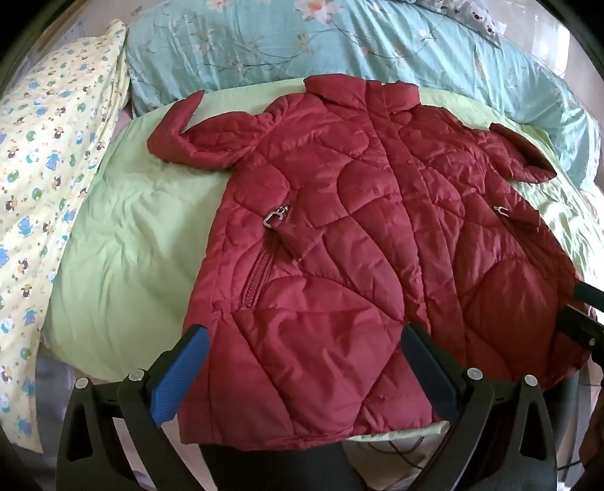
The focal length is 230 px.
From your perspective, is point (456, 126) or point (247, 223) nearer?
point (247, 223)

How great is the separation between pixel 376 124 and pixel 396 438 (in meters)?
0.489

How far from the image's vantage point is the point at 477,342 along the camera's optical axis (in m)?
0.191

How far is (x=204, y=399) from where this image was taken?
0.145 meters

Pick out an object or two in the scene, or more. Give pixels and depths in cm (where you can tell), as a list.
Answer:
- blue flowered quilt [264, 41]
- light green sheet [125, 234]: 29.4 cm
- yellow pillow [49, 150]
- red jacket [339, 234]: 25.2 cm

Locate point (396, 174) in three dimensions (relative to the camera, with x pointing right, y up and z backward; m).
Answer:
(0.131, 0.119, -0.311)

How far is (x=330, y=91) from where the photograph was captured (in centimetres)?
40.9

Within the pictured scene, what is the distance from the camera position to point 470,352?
0.624 feet

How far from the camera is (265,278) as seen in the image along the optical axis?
0.728 feet

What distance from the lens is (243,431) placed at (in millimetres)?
138

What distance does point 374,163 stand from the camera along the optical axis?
0.319 meters

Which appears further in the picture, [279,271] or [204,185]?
[204,185]

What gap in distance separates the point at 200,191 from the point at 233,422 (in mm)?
317

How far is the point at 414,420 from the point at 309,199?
273mm

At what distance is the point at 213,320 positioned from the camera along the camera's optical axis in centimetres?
17.4

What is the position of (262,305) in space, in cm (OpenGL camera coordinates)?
(-3.8, -4.2, -20.1)

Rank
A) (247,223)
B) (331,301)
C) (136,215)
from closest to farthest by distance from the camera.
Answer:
(331,301) < (247,223) < (136,215)

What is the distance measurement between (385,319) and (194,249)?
24.1cm
